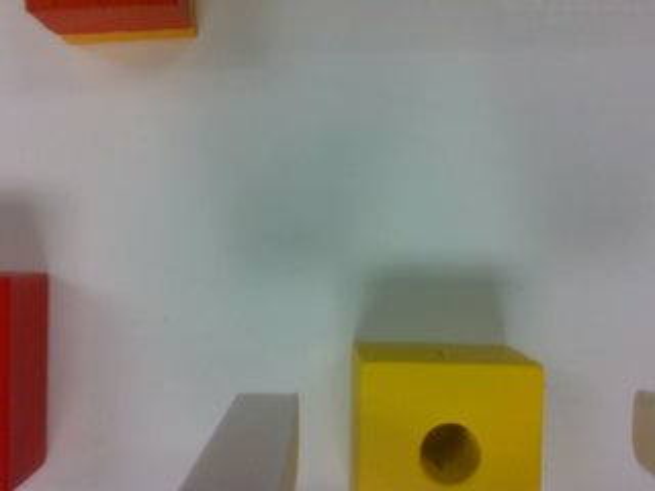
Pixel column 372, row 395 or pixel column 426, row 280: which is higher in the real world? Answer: Pixel column 372, row 395 is higher.
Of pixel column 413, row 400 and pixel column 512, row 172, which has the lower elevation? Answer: It's pixel column 512, row 172.
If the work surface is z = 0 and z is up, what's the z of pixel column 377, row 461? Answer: Its height is 0.033 m.
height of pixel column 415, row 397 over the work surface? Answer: Its height is 0.033 m.
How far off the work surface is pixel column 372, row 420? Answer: Its height is 0.033 m.
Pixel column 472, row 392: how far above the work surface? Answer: It's 0.033 m up.
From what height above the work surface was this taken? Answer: It's 0.190 m up.
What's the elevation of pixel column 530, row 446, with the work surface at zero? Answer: It's 0.034 m up.
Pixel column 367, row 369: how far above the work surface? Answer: It's 0.032 m up.
